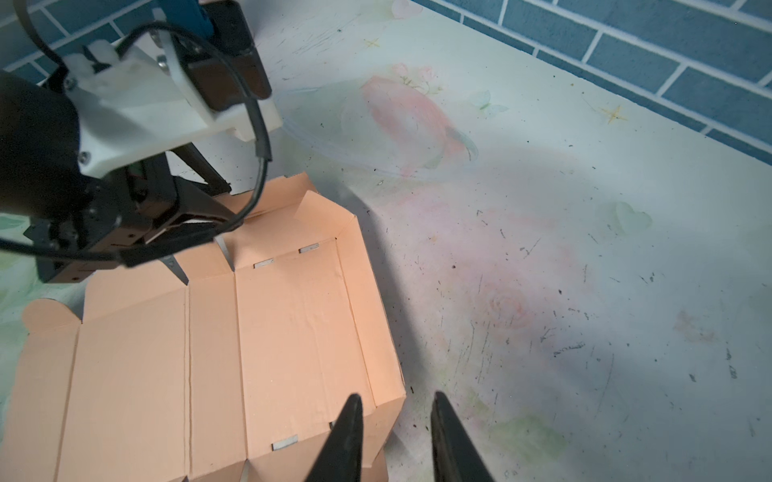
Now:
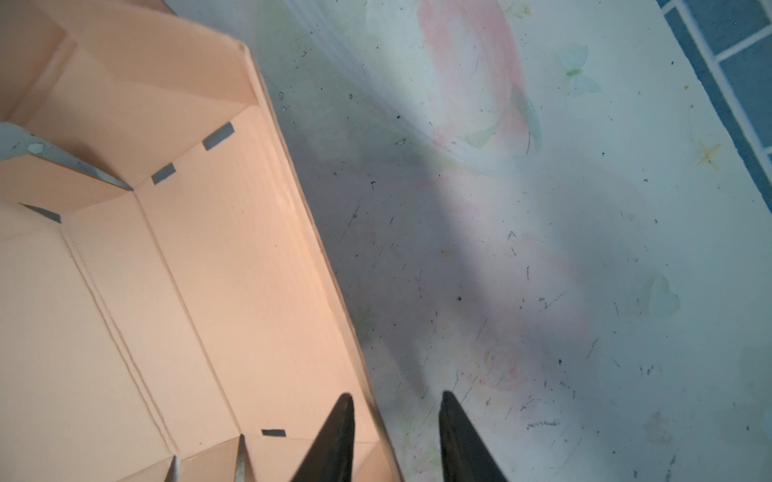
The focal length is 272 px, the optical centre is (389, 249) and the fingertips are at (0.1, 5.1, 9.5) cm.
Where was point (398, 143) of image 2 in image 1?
[379, 183]
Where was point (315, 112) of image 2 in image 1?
[323, 184]
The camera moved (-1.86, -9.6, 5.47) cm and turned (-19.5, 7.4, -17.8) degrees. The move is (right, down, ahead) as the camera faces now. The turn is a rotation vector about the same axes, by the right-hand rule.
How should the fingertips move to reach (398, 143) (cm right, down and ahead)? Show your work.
Match in image 1: (379, 183)
Lens distortion: small
Corrected for the turn = (379, 183) rotated by (19.5, -7.4, 17.8) degrees = (380, 66)
Disparity in y = 66 - 143 = -77 px
Pixels from centre = 66 - 249 = -183 px
Depth = (focal length * move down - pixels from centre * move ahead) / disparity = (272 * (-9.6) - (-183) * 5.47) / (-77) = (-2611.2 - (-1001.01)) / (-77) = -1610.19 / (-77) = 20.9 cm
Right of the camera ~ 0.7 cm
Down from the camera ~ -7.7 cm
From the fingertips = (right, down, depth) - fingertips = (0.7, -7.7, 20.9) - (0.1, 5.1, 9.5) = (0.6, -12.8, 11.4) cm
Between the fingers? no
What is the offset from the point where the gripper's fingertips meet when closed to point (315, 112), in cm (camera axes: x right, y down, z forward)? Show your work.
Match in image 1: (323, 184)
Lens distortion: small
Corrected for the turn = (323, 184) rotated by (19.5, -7.4, 17.8) degrees = (314, 40)
Disparity in y = 40 - 112 = -72 px
Pixels from centre = 40 - 249 = -209 px
Depth = (focal length * move down - pixels from centre * move ahead) / disparity = (272 * (-9.6) - (-209) * 5.47) / (-72) = (-2611.2 - (-1143.23)) / (-72) = -1467.97 / (-72) = 20.4 cm
Right of the camera ~ -5.6 cm
Down from the camera ~ -9.6 cm
From the fingertips = (right, down, depth) - fingertips = (-5.6, -9.6, 20.4) - (0.1, 5.1, 9.5) = (-5.7, -14.7, 10.9) cm
Between the fingers? no
